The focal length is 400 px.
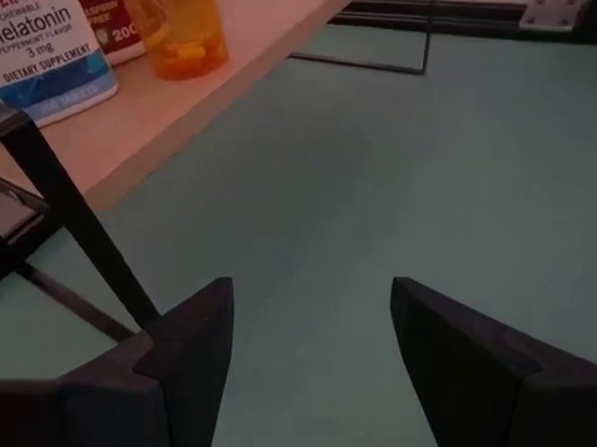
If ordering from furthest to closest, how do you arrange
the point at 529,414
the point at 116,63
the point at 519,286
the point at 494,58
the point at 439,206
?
the point at 494,58, the point at 439,206, the point at 519,286, the point at 116,63, the point at 529,414

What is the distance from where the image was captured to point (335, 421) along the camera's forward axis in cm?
21.9

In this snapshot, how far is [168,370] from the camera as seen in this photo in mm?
60

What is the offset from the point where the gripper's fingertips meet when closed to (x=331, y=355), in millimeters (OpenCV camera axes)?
(16, 61, 136)

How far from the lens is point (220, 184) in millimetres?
369

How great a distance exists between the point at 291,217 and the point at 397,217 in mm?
83

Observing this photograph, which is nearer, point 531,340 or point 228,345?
point 531,340

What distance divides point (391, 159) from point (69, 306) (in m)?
0.288

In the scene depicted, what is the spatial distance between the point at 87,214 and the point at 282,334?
157 mm

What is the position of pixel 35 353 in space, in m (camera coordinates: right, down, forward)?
(-0.182, 0.090, 0.266)

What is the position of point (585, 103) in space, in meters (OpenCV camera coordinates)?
(0.258, -0.108, 0.375)

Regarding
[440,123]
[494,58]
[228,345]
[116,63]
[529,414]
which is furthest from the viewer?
[494,58]

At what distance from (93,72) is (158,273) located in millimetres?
169

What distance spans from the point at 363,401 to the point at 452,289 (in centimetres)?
9.5

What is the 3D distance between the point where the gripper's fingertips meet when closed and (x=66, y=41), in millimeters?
146

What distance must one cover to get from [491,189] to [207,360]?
302 millimetres

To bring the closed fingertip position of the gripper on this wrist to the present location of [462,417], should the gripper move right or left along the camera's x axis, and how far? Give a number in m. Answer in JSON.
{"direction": "right", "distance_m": 0.026}

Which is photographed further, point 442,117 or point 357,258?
point 442,117

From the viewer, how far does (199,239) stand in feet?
1.064

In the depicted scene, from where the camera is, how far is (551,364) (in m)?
0.062

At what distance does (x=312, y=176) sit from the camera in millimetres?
360

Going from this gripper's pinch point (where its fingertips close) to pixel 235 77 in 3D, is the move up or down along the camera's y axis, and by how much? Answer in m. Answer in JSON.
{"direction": "up", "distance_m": 0.090}

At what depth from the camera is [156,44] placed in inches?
7.21

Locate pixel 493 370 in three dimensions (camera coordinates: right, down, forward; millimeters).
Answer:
(31, 23, 65)

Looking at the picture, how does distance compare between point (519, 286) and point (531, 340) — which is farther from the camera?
point (519, 286)

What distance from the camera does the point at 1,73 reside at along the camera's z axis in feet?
0.504

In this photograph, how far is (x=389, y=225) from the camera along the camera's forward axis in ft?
1.021
